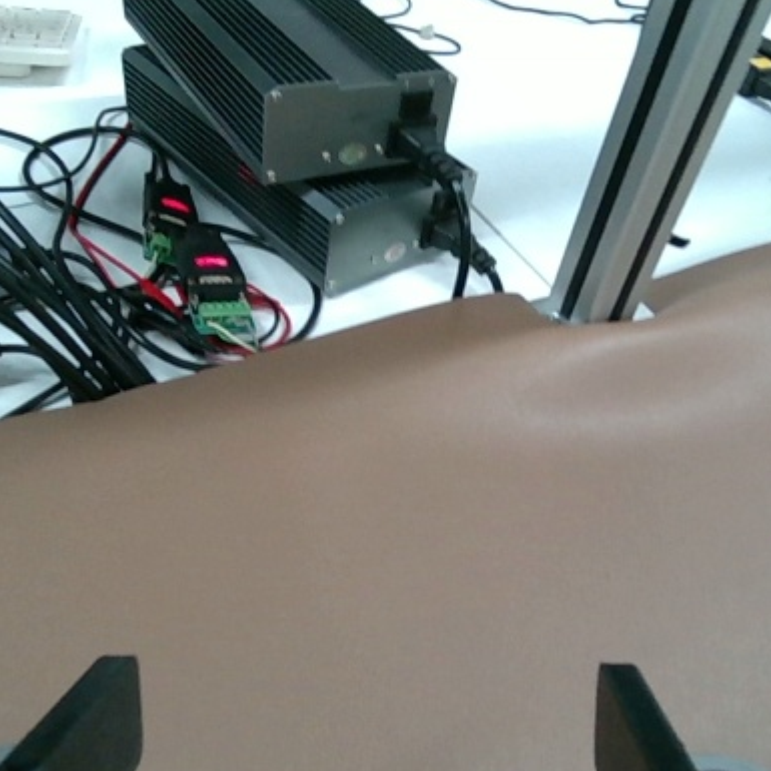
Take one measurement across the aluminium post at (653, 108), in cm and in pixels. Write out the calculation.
True span ≈ 5.2 cm
Edge pixels: (621, 94), (714, 136)
Span in the image = sqrt((714 - 621)^2 + (136 - 94)^2) = 102 px
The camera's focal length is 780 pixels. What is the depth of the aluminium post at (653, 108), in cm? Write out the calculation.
Depth = focal length * true span / span in the image = 780 * 5.2 / 102 = 39.8 cm
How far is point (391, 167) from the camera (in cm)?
47.2
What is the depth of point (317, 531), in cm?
34.2
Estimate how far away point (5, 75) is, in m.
0.604
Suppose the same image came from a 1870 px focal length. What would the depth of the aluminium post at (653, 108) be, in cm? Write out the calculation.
Depth = focal length * true span / span in the image = 1870 * 5.2 / 102 = 95.3 cm
